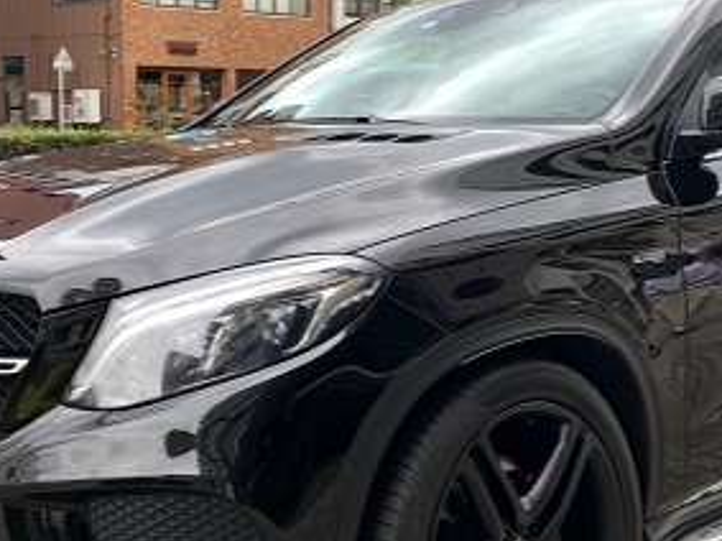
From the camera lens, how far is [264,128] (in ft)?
11.4

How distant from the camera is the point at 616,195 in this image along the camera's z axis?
2.86 metres

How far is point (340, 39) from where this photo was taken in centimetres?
420

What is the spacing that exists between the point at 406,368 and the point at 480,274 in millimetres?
262

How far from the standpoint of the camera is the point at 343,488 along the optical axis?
229cm

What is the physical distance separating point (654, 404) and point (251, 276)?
956mm

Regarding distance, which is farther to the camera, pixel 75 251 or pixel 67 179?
pixel 67 179

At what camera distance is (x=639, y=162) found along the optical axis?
2968 millimetres

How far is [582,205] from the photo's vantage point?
2.78 metres

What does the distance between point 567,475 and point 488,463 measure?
0.71 feet

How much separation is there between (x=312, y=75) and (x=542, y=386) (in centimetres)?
165

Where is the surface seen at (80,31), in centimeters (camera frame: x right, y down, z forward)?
(-913, -778, 4717)

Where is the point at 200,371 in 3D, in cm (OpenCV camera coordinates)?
(-25, 16, 228)

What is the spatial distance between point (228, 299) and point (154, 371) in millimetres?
164

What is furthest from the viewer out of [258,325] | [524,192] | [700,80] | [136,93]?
[136,93]

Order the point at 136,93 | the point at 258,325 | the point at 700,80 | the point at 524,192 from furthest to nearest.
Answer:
1. the point at 136,93
2. the point at 700,80
3. the point at 524,192
4. the point at 258,325

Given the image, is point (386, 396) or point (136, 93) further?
point (136, 93)

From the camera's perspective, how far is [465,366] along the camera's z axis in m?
2.48

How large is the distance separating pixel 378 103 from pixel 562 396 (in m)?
1.15

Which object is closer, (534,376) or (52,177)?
(534,376)

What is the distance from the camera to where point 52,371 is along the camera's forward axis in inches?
91.7

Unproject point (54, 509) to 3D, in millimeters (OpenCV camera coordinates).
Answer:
(-486, 380, 2305)

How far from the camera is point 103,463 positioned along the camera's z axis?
2260mm
